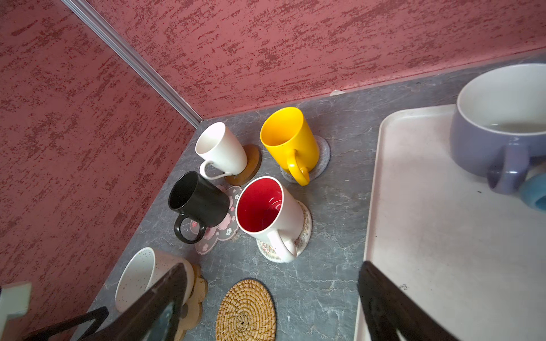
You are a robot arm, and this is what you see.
- quick q: the lavender mug at pixel (487, 141) farther from cam than the tray at pixel (428, 236)? (yes/no)
- no
- How far is pixel (204, 56) from me, looking through this camera, in cm? Tell me briefly.
- Pixel (204, 56) appears at a camera distance of 52.8 cm.
- Which is nearer in depth, pixel (491, 313) or pixel (445, 257)? Answer in a sentence.
- In the depth comparison of pixel (491, 313) and pixel (445, 257), the closer one is pixel (491, 313).
- Which is the more faraway one, pixel (106, 299) or pixel (410, 248)? Answer in a sentence.
- Looking at pixel (106, 299) and pixel (410, 248), the one further back is pixel (106, 299).
- How far back from the lens is pixel (307, 296), in cm? Use a full sentence.
- The distance between the camera and pixel (307, 296) comes out to 26.7 cm.
- What's the spatial distance between the tray at pixel (428, 236) and the lavender mug at pixel (487, 141), in cm? Answer in a sentence.
- The direct distance between the tray at pixel (428, 236) and the lavender mug at pixel (487, 141) works out to 11.3 cm.
